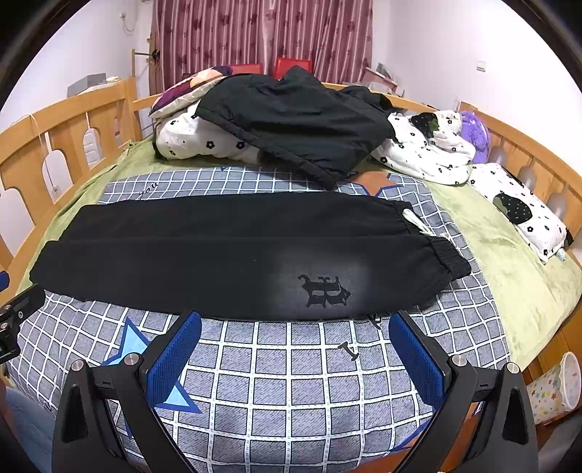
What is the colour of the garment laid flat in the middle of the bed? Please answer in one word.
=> Black
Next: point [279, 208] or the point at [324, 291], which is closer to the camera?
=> Of the two, point [279, 208] and the point at [324, 291], the one nearest the camera is the point at [324, 291].
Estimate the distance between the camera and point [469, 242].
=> From where the picture was taken, point [469, 242] is about 440 mm away.
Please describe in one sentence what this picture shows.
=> A dark garment lies spread out on a bed with a checked cover, with other fabrics and pillows behind it and a gripper's jaws in the foreground.
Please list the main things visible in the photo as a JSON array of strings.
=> ["bed with wooden rails", "checked bedspread", "spread-out garment", "bunched-up cloth", "spotted pillows", "curtains", "gripper jaws"]
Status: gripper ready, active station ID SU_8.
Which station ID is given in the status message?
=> SU_8
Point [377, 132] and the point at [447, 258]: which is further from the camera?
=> Of the two, point [377, 132] and the point at [447, 258], the farther is point [377, 132].
